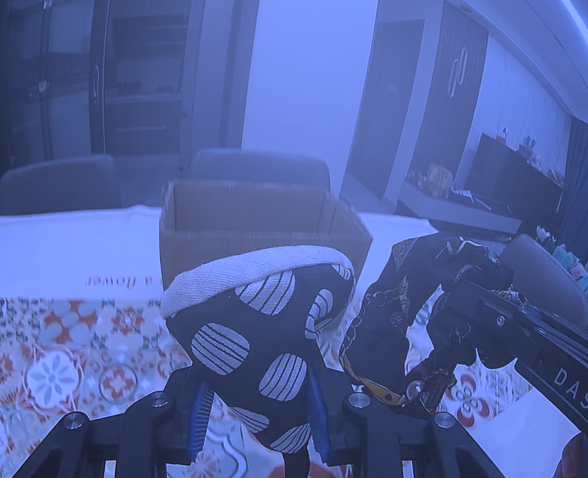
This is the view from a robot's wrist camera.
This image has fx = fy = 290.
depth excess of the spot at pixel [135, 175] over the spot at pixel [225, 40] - 137 centimeters
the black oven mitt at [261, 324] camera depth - 8 centimeters
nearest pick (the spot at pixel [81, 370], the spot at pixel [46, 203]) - The spot at pixel [81, 370]
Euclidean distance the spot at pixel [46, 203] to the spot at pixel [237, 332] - 75 centimeters
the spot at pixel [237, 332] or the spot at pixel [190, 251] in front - The spot at pixel [237, 332]
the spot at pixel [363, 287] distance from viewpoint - 50 centimeters
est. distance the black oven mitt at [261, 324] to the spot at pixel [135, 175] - 305 centimeters
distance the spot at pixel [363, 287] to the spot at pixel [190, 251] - 33 centimeters
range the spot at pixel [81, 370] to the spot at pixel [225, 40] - 154 centimeters
